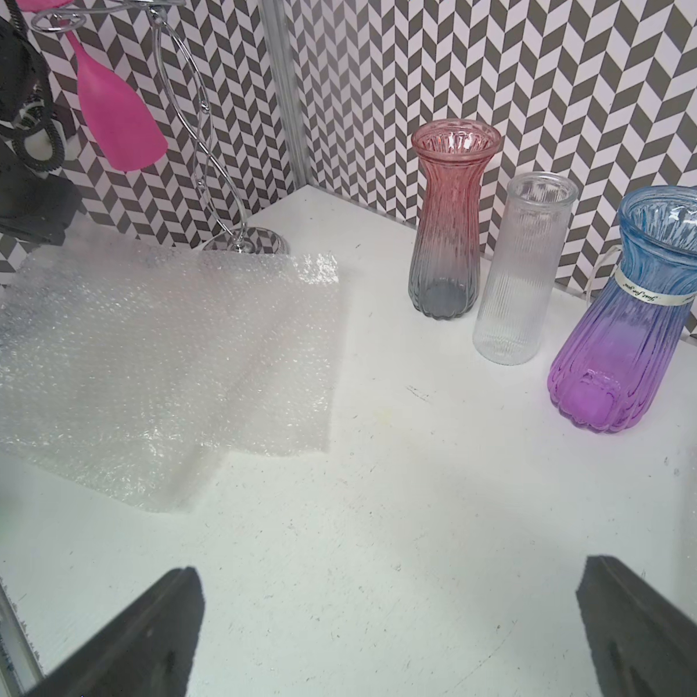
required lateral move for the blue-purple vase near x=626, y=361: right
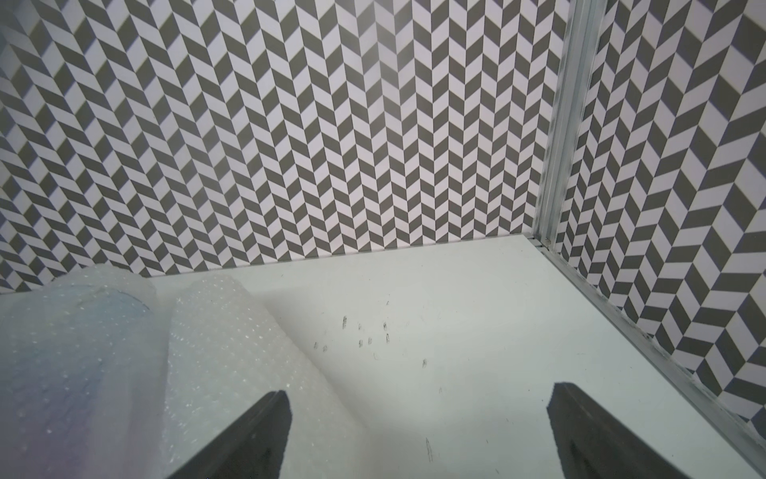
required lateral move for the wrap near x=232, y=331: left
